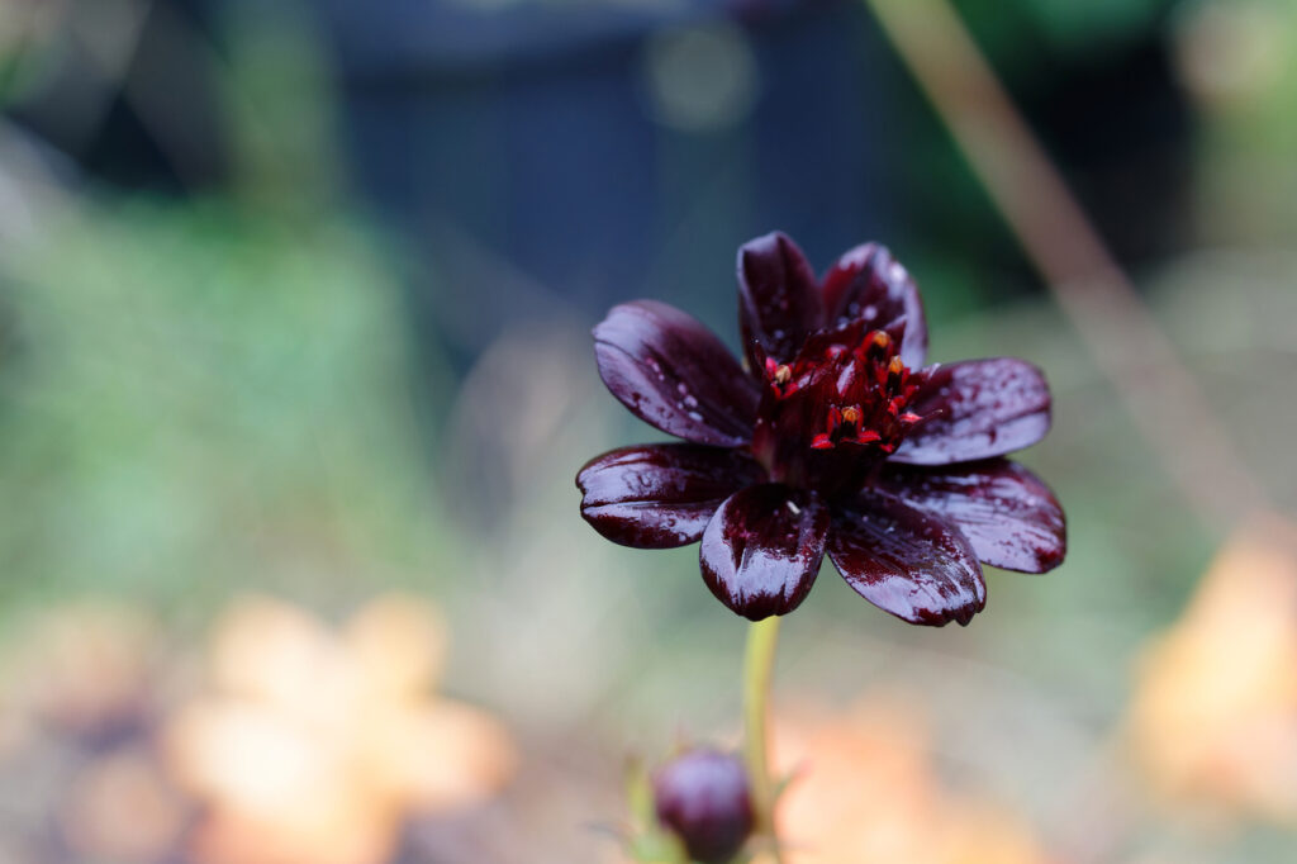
grip width for the dark red disc florets:
0.013 m
the chocolate cosmos flower at (822, 442) width, estimated:
0.040 m
distance camera to the green stem:
0.158 m
the flower bud width, estimated:
0.009 m
measured depth of the dark maroon petal at (660, 490):
0.154 m
depth reading for the dark red disc florets:
0.152 m
width of the dark maroon petal at (660, 490):
0.009 m
